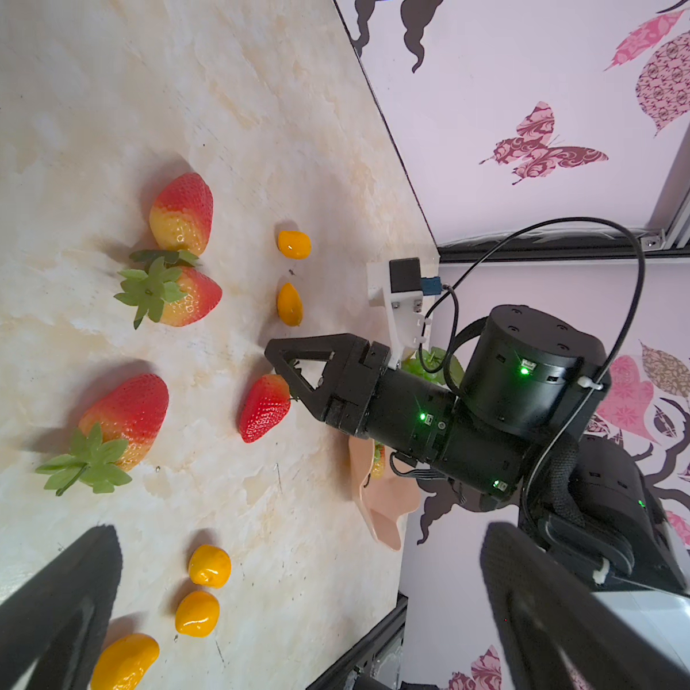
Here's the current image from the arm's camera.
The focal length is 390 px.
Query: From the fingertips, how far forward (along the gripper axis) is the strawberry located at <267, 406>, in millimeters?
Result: 195mm from the fingertips.
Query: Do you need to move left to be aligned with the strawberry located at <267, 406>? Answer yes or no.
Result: Yes.
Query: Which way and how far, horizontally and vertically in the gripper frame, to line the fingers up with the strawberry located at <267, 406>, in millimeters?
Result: The gripper should go 23mm left and 107mm down.
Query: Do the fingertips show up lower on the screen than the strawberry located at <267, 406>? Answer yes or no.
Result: Yes.
